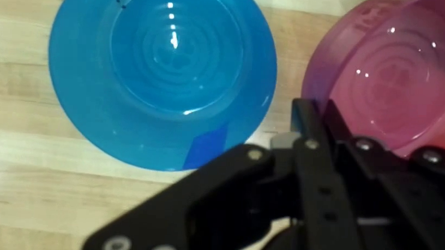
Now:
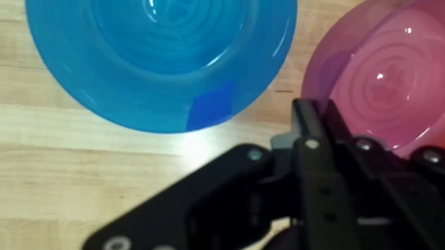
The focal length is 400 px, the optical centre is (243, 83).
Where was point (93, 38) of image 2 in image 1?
[101, 82]
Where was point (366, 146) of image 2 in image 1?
on the gripper
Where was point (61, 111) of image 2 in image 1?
[74, 141]
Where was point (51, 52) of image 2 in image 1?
[65, 93]
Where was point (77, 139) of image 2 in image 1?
[87, 165]
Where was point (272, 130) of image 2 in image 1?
hidden
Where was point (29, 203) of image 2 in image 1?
[47, 218]
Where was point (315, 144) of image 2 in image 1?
on the gripper
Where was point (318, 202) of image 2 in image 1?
on the gripper
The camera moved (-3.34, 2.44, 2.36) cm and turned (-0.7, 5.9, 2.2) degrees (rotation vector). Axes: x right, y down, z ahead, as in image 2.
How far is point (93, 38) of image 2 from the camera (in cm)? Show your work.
In image 1: (101, 82)
Lens distortion: small
Without the rotation = (101, 82) rotated by (0.7, -5.9, -2.2) degrees = (53, 83)
Parallax in y = 83 − 38 = 45 px
Pixels from centre = 83 − 83 = 0 px
Depth = (focal length × move down − pixels from centre × move ahead) ÷ parallax = (400 × 2.44 − 0 × 2.36) ÷ 45 = (976 − 0) ÷ 45 = 976 ÷ 45 = 21.7 cm
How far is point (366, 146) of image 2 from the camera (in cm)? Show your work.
In image 1: it moves with the camera, so can't triangulate
Estimated depth ≈ 12.6 cm
